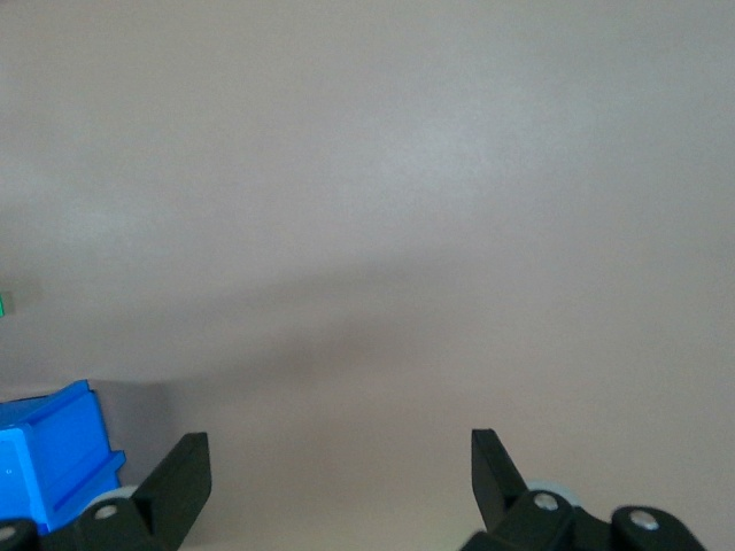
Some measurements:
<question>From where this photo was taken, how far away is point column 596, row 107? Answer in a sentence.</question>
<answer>The camera is 0.547 meters from point column 596, row 107.</answer>
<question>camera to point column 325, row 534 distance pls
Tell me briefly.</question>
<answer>Looks like 0.665 meters.</answer>
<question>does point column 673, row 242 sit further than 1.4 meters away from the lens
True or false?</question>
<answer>false</answer>
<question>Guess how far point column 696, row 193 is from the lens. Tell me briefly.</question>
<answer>Estimated at 0.560 meters.</answer>
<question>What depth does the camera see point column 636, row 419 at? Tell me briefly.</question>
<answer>0.615 meters.</answer>
